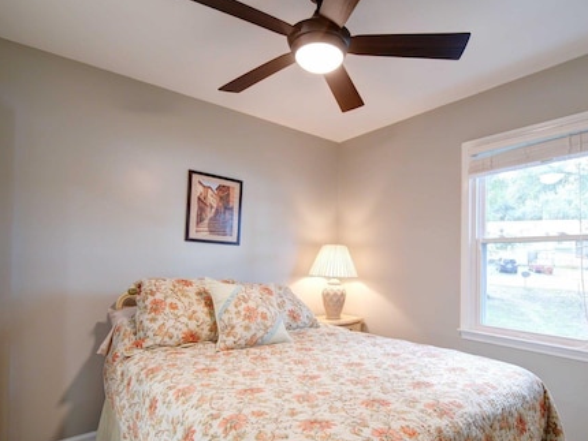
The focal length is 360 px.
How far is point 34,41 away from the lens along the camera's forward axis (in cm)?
241

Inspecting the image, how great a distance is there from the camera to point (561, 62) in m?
2.25

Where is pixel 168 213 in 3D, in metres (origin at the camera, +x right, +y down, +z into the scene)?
(-0.93, -0.03, 2.81)

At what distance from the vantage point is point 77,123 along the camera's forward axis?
255 centimetres

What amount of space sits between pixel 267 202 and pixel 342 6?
6.61ft

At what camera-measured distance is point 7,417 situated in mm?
2150

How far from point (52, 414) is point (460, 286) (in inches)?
115

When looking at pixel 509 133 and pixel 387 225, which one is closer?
pixel 509 133

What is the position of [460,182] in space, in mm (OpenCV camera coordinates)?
(1317, -291, 2724)

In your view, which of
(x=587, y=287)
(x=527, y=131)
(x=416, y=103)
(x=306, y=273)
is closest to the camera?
(x=587, y=287)

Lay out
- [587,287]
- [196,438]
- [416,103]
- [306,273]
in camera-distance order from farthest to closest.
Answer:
[306,273] > [416,103] > [587,287] > [196,438]

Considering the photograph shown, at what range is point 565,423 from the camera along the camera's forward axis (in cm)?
197

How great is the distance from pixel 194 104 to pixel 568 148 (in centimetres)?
268

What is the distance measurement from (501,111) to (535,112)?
0.24 meters

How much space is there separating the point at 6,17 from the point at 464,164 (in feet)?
9.76

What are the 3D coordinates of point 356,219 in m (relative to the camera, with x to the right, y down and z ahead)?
(0.66, 0.00, 3.61)

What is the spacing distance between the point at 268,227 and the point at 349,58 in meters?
1.57

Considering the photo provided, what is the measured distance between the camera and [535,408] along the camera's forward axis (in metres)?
1.39

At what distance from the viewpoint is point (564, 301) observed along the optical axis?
210cm

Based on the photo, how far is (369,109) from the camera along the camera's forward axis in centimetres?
308

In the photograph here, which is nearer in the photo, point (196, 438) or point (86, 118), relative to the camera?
point (196, 438)

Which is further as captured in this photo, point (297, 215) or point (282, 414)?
point (297, 215)

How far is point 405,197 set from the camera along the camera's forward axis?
10.3ft
